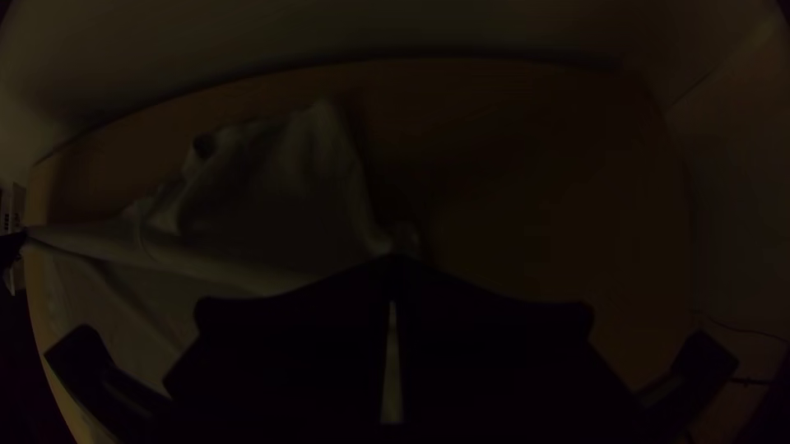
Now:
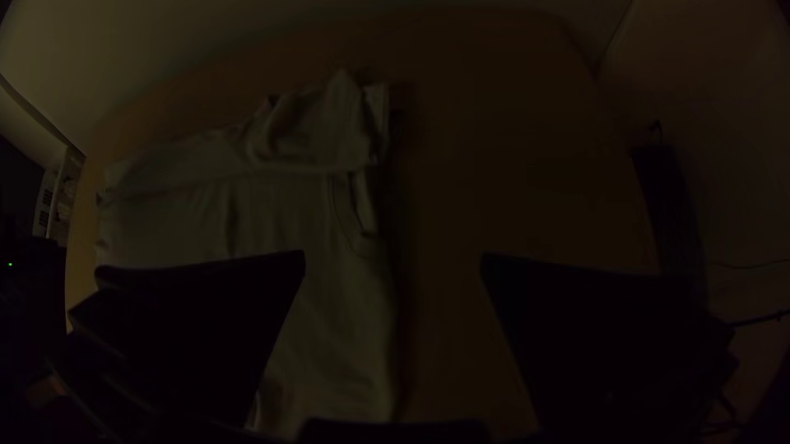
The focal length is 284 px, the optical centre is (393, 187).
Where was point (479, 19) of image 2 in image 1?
[575, 96]
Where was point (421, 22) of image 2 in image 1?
[480, 93]
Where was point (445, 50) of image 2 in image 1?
[527, 188]
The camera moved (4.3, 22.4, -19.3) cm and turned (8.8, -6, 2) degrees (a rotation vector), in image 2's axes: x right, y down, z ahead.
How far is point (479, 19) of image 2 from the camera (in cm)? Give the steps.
In image 1: (575, 96)
Lens distortion: too large to triangulate
Depth by eye: about 39.7 cm
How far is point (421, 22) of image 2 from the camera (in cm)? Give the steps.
In image 1: (480, 93)
Lens distortion: too large to triangulate
Depth by eye: about 40.3 cm
